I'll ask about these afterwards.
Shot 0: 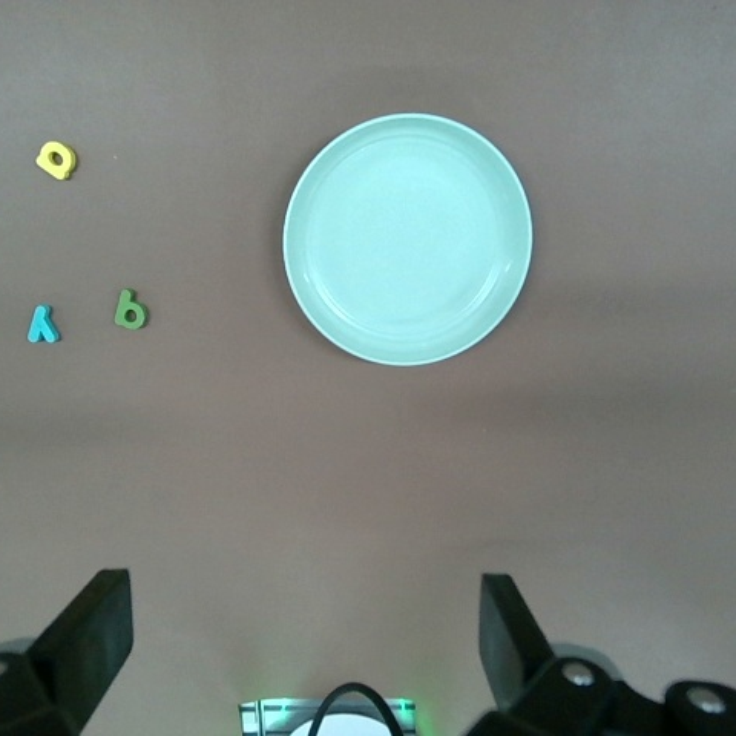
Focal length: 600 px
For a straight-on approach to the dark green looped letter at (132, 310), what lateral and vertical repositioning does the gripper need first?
17.5 centimetres to the left, then 7.1 centimetres up

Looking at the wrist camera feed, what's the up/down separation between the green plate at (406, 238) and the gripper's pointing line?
13.0 centimetres up

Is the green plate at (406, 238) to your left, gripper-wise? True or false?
false

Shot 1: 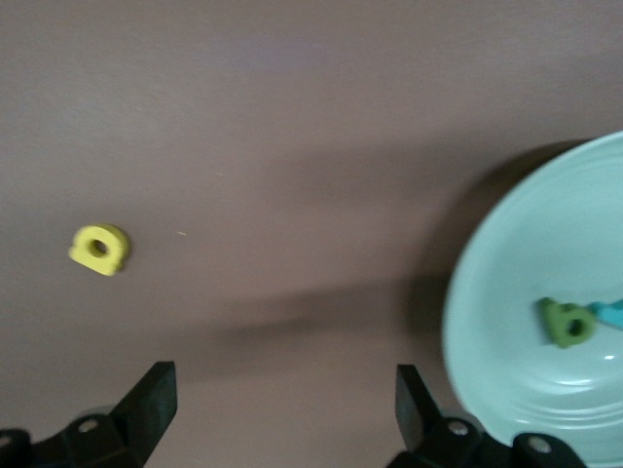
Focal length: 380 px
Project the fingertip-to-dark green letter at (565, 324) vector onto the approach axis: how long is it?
5.4 centimetres

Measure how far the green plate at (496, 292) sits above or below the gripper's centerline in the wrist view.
2.1 centimetres up

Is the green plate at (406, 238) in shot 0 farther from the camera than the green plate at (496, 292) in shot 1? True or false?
true

